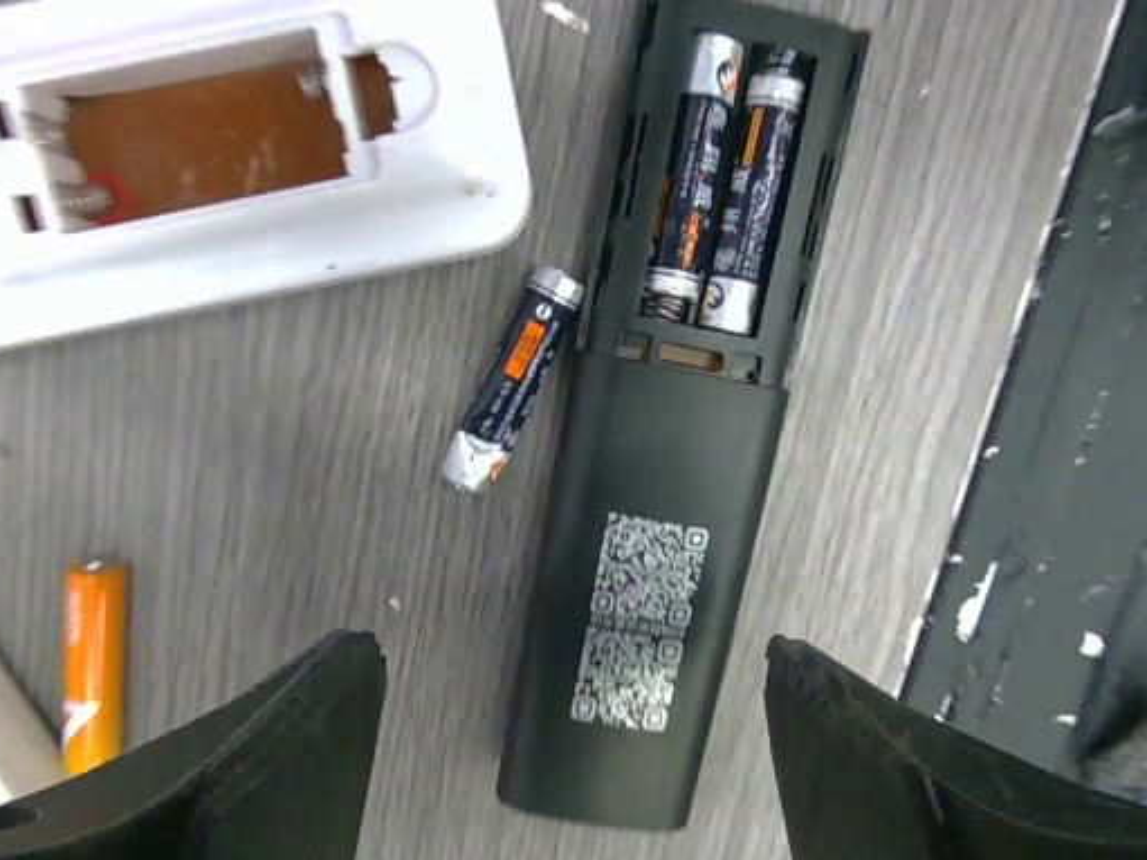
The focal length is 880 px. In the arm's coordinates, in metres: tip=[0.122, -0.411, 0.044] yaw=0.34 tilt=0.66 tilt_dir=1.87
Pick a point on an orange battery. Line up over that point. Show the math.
Orange battery: at (93, 706)
Spot straight below the gripper: (570, 624)
Offset right in the picture ≈ -0.092 m
Offset up in the picture ≈ -0.017 m
Picture right, in the arm's axes = (cos(yaw), sin(yaw)) = (cos(0.34), sin(0.34)) = (0.943, 0.333)
Picture up, in the arm's axes = (-sin(yaw), cos(yaw)) = (-0.333, 0.943)
Move = offset right × picture right + offset up × picture up = -0.092 × (0.943, 0.333) + (-0.017) × (-0.333, 0.943) = (-0.081, -0.047) m
Target = tip + move = (0.122, -0.411) + (-0.081, -0.047) = (0.041, -0.458) m
Distance to move = √((-0.081)² + (-0.047)²) = 0.094 m
Lined up already (within 0.02 m)? 0.094 ≥ 0.02, so no
